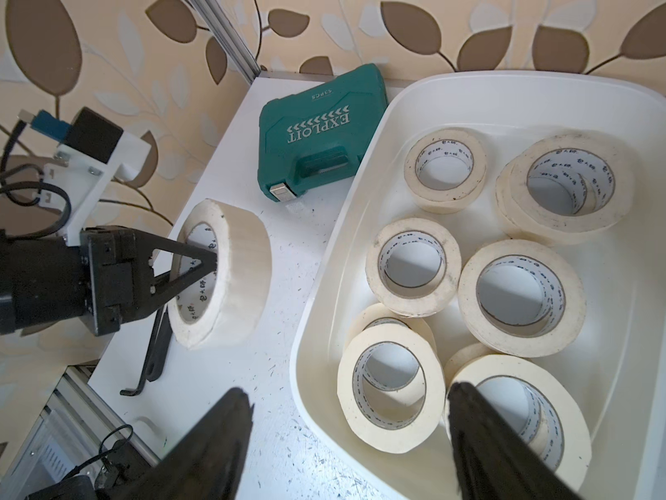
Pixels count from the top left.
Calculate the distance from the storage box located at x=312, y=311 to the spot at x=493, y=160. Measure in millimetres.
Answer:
332 mm
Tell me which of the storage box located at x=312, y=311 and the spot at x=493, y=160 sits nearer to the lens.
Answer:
the storage box located at x=312, y=311
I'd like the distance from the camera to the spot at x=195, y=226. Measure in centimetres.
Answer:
29.6 cm
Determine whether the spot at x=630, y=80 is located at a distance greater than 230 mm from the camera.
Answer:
yes
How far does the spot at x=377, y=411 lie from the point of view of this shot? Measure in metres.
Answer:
0.326 m
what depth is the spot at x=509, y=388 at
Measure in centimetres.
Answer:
31.8 cm
